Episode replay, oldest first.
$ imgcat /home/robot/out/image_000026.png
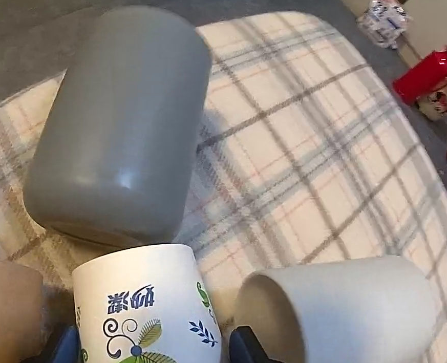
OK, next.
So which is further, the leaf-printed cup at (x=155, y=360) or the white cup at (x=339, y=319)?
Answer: white cup
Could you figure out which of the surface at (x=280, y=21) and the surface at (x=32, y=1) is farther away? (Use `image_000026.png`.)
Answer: surface at (x=32, y=1)
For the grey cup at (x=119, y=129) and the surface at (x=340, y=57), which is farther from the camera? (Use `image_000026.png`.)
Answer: surface at (x=340, y=57)
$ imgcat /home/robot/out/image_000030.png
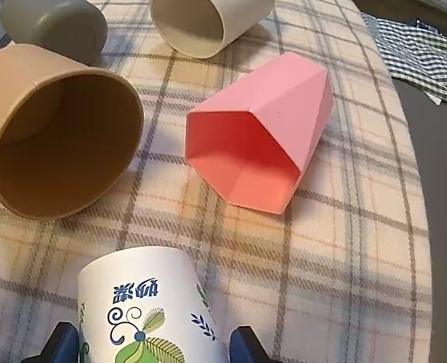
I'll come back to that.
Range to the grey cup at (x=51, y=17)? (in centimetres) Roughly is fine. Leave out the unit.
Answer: 18
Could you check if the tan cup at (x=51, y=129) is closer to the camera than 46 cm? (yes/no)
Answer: yes
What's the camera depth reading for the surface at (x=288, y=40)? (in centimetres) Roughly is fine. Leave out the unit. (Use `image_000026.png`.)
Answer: 26
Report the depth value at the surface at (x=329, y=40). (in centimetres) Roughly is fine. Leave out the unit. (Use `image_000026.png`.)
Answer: 29
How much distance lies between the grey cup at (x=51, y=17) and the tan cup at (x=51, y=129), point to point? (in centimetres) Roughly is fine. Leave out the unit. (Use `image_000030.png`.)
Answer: 9
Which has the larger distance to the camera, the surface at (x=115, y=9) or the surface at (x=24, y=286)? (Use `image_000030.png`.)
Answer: surface at (x=115, y=9)
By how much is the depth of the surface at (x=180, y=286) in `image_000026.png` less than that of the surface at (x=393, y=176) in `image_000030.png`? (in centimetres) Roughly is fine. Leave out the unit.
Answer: 11
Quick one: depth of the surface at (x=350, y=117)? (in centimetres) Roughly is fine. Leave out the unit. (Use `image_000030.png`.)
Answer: 24
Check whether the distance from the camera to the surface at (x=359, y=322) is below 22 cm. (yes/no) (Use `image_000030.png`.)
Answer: yes
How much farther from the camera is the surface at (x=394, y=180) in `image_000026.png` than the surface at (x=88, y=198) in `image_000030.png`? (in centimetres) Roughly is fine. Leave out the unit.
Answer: 7
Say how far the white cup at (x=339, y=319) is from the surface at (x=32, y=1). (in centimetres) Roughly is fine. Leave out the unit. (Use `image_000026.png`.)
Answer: 119
